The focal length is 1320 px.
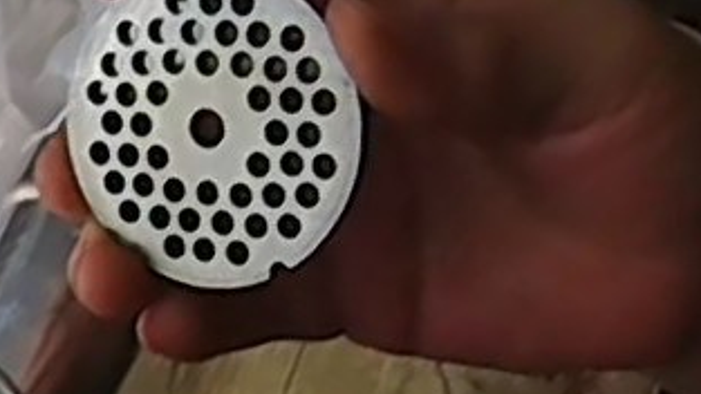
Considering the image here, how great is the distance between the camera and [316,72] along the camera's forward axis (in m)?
0.243

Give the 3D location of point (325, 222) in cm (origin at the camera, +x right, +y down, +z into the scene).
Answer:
(-0.5, 0.5, 24.6)

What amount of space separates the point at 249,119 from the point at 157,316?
1.75 inches

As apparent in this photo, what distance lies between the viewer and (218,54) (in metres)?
0.249

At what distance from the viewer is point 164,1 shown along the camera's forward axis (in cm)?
25.1

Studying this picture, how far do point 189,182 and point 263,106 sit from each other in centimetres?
2.2

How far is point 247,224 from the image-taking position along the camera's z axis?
25.1cm

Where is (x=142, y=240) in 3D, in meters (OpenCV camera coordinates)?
(-0.041, 0.009, 0.260)

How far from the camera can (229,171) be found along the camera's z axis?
25.1 centimetres

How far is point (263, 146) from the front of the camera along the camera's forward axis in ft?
0.814

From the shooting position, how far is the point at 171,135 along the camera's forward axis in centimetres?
25.4

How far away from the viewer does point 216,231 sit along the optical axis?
0.254 meters

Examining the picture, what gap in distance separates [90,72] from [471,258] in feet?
0.314

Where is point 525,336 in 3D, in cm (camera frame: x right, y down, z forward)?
(4.0, 3.2, 30.3)

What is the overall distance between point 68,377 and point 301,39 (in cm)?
11.5

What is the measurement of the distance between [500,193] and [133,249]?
83mm

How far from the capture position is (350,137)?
24.2 centimetres
